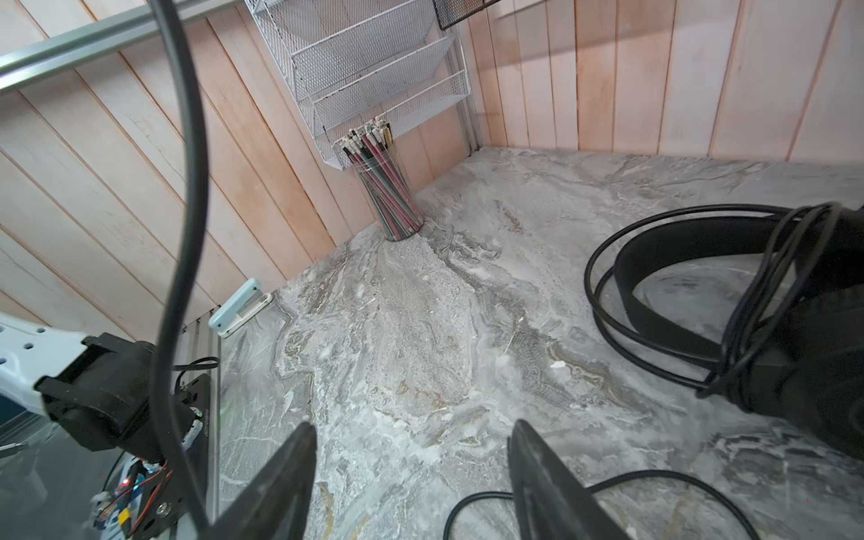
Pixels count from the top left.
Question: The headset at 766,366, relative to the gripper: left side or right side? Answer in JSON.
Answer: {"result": "right"}

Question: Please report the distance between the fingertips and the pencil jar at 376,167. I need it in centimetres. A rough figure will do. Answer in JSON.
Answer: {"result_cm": 45}

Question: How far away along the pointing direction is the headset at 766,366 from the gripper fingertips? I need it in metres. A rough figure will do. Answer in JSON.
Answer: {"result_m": 0.06}

